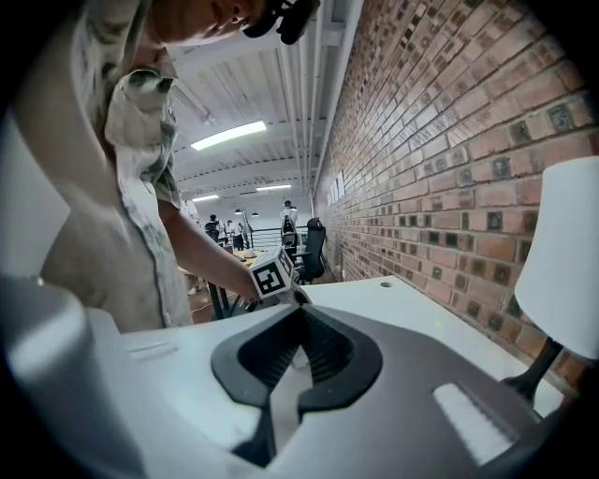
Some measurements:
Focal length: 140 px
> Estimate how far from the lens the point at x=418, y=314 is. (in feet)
1.1 feet
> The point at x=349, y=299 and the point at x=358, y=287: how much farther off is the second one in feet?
0.3 feet
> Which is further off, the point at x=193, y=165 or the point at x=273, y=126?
the point at x=193, y=165
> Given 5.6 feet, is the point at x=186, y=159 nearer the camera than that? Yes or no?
no
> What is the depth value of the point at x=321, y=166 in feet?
10.0 feet
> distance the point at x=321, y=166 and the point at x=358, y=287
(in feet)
10.0 feet
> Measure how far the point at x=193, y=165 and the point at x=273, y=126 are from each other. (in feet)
9.1 feet
